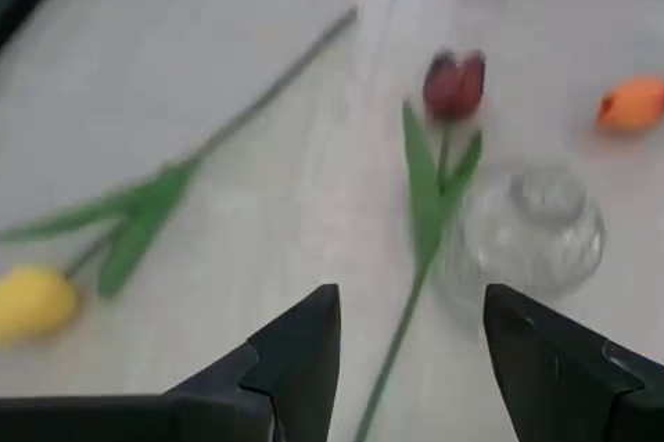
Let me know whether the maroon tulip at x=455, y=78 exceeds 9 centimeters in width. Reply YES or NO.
NO

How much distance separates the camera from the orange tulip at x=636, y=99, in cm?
28.7

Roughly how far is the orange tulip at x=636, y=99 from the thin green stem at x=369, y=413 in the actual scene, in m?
0.254

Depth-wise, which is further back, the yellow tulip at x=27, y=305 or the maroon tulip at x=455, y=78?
maroon tulip

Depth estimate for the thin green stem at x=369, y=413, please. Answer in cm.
23.0

